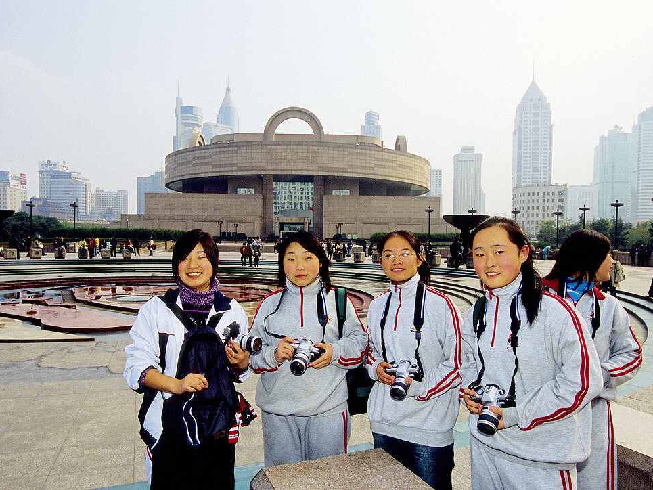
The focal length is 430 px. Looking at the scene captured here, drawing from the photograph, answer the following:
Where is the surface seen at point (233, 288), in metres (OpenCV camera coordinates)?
(-3.38, 1.58, 15.67)

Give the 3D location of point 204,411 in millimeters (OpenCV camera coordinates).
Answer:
(-593, 808, 2107)

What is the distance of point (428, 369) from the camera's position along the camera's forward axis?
2.36 m

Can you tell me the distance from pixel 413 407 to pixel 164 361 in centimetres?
134

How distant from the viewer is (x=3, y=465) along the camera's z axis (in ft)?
11.3

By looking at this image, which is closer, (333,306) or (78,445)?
(333,306)

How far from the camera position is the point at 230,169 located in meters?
59.7

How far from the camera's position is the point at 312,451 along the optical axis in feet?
8.35

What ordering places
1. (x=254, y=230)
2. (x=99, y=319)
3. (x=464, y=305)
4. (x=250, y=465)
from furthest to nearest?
(x=254, y=230)
(x=464, y=305)
(x=99, y=319)
(x=250, y=465)

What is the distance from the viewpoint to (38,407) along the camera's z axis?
471cm

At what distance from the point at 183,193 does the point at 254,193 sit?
9919 millimetres

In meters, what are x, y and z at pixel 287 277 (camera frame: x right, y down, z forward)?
(-0.25, 0.20, 2.73)

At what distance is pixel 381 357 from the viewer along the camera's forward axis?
8.41ft

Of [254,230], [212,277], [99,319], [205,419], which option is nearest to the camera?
[205,419]

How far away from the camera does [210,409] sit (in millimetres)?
2124

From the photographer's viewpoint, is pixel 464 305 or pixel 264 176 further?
pixel 264 176

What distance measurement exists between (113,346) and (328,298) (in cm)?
649

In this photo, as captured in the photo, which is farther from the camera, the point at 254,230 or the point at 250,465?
the point at 254,230

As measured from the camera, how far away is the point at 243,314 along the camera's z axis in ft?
8.15

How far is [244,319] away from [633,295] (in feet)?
44.1

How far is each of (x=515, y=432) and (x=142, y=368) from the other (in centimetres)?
179

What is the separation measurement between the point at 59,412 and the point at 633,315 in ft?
38.0

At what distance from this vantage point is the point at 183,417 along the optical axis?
207 cm
